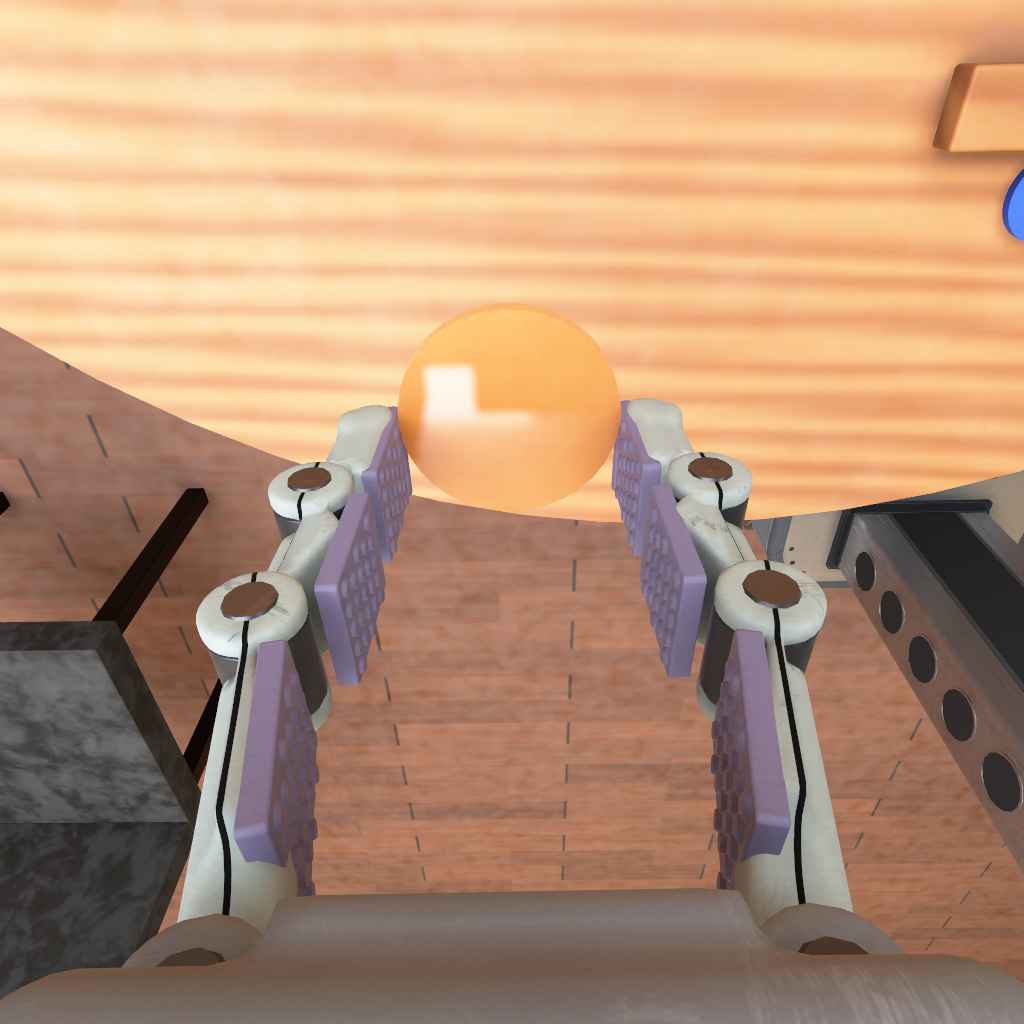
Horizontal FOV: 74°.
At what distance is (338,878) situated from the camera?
2.214 metres

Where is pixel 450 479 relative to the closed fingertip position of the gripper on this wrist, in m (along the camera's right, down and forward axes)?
(-0.014, -0.003, 0.015)

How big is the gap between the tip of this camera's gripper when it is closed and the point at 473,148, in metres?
0.255

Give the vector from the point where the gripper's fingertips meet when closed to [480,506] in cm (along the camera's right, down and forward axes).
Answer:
(-0.7, 0.4, 1.9)

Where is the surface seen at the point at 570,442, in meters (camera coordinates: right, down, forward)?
(0.013, -0.015, 0.150)

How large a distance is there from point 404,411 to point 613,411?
0.045 metres

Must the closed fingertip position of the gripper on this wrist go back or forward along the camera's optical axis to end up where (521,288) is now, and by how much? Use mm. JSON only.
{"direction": "forward", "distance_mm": 227}

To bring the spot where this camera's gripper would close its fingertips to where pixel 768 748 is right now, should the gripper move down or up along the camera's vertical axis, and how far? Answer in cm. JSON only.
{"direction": "down", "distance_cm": 3.1}

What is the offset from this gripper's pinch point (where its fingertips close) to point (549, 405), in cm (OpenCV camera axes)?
(0.8, -1.8, 0.4)

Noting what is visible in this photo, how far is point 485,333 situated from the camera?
0.135 m

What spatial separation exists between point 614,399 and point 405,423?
0.045 meters

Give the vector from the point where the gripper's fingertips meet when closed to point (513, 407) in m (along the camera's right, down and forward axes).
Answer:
(0.001, -0.017, 0.005)

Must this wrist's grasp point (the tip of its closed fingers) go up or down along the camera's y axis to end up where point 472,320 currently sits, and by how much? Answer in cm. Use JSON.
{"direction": "up", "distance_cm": 3.3}

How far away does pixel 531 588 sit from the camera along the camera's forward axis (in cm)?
147.8

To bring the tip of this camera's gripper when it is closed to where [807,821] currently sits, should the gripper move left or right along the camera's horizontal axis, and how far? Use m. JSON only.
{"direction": "right", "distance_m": 0.032}

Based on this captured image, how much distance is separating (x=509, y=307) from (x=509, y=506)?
0.047 m

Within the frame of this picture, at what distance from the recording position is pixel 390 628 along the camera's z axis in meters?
1.551

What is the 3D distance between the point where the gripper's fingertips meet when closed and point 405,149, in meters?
0.259

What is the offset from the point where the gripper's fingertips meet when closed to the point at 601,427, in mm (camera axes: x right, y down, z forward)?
(20, -14, 7)

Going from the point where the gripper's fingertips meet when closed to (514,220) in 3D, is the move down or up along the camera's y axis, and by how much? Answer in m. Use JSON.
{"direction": "up", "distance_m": 0.144}
